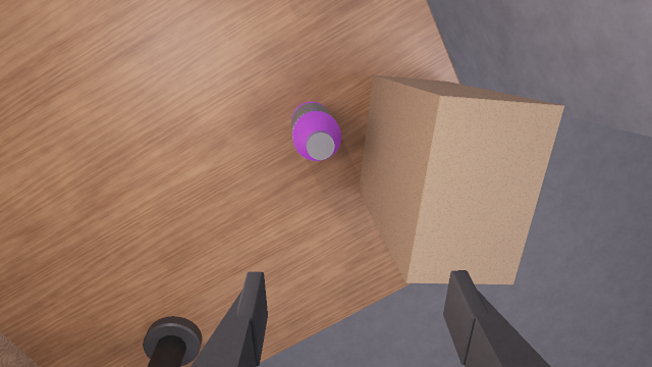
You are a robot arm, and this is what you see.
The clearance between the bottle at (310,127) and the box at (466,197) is 5.2 centimeters.
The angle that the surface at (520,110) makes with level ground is 0°.
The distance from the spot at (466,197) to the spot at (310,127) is 18.2 centimeters.
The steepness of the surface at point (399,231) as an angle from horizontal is 90°.
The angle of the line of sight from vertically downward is 20°.
